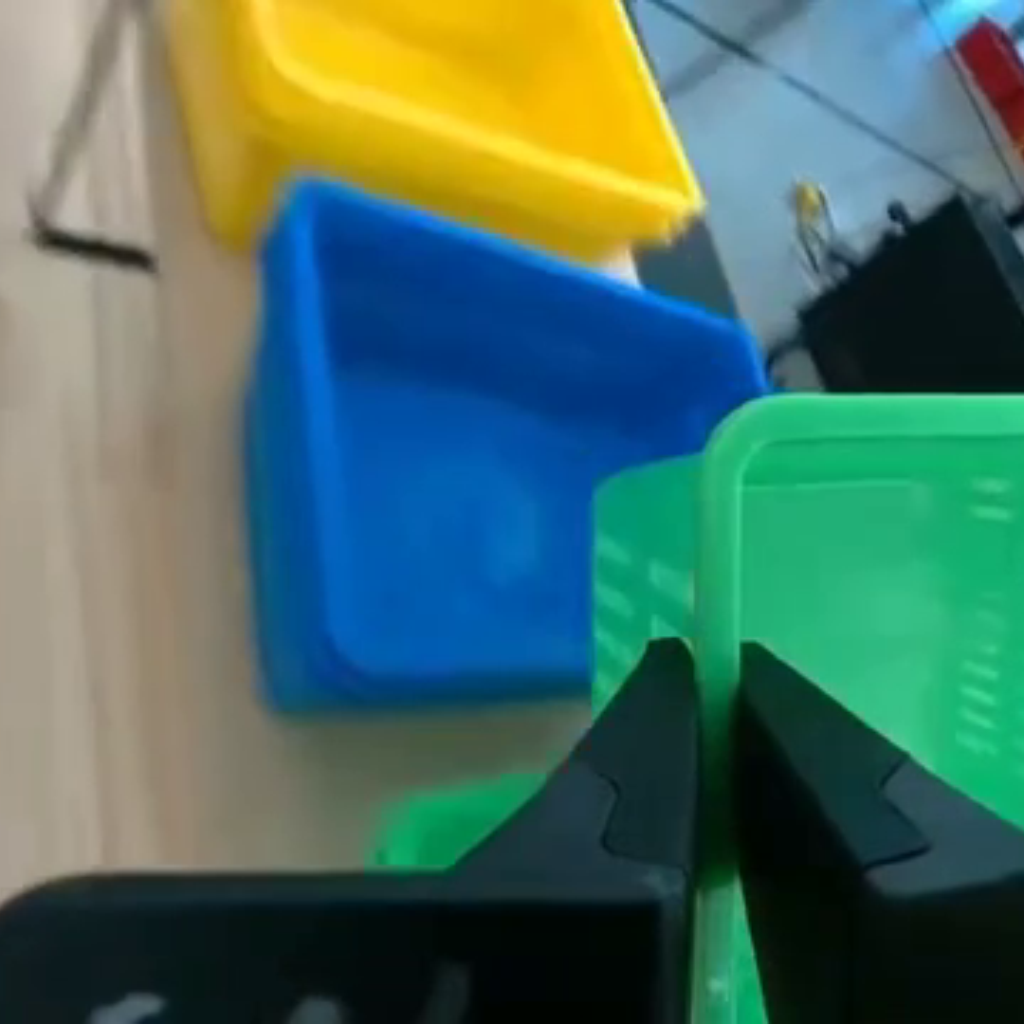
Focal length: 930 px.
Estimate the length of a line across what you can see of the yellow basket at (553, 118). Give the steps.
Real span ≈ 15.4 cm
Edges: (189, 129), (669, 129)
Apparent span = 669 − 189 = 480 px
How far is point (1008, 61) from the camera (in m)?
4.375
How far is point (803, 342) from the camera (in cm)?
256.8
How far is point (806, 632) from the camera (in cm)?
16.5
